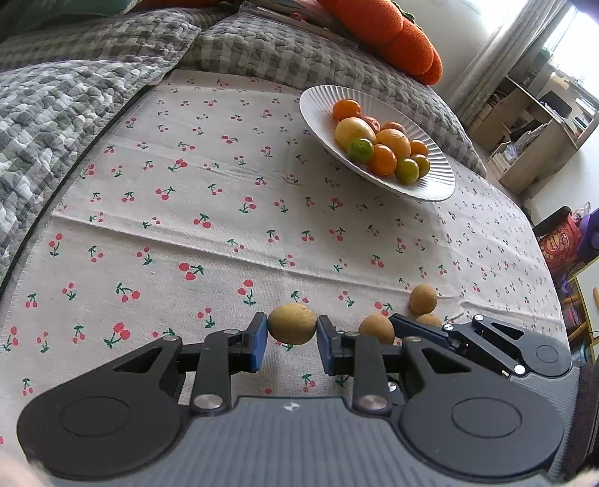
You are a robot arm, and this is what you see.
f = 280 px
Prompt: Looking at this photo, what's the depth of the spot at pixel (96, 457)? Measure in centimeters.
Response: 3.5

Prompt: What is the depth value of the tan longan at (292, 323)? Measure in centimeters.
Response: 14.1

Prompt: The spot at pixel (197, 54) vs the spot at pixel (284, 288), which is nearer the lens?
Response: spot at pixel (284, 288)

Prompt: How far into the scene is the white fruit plate at (322, 112), counting from the camera? Measure in centimeters.
Response: 30.0

Prompt: Next: depth of the spot at pixel (423, 168) minus depth of the spot at pixel (114, 102). Measure in centimeters.
Response: 8.4

